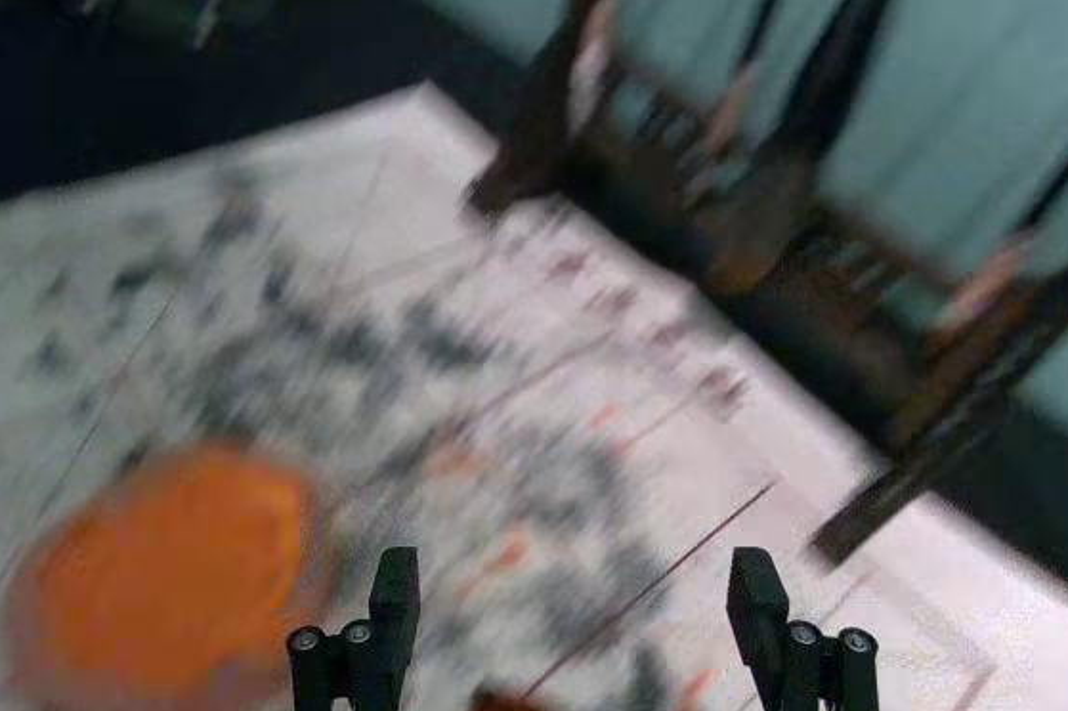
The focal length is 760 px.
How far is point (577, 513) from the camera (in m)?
0.298
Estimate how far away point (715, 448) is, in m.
0.332
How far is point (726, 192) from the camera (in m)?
0.347
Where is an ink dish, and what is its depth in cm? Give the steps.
Pixel: (172, 593)
Endpoints: (97, 495), (255, 706)
Size in pixels = sqrt((255 - 97)**2 + (706 - 495)**2) = 264 px
True size ~ 9.1 cm
Distance = focal length * true size / size in pixels = 760 * 9.1 / 264 = 26.2 cm
